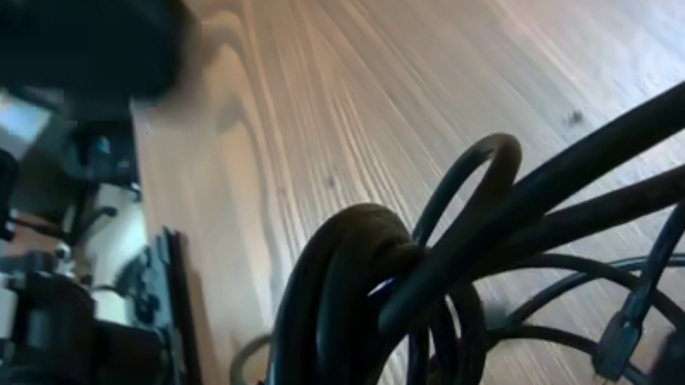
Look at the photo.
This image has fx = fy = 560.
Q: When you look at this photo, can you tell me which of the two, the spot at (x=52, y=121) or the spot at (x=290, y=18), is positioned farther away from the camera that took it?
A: The spot at (x=52, y=121)
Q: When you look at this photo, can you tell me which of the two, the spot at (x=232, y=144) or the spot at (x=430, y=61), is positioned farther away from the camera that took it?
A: The spot at (x=232, y=144)
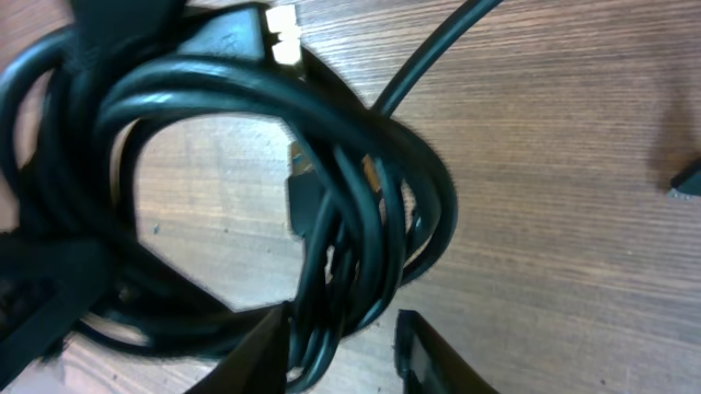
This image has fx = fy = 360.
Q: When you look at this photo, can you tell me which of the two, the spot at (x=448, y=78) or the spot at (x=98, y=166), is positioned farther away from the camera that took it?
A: The spot at (x=448, y=78)
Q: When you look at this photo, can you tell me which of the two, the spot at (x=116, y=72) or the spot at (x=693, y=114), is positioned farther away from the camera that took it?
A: The spot at (x=693, y=114)
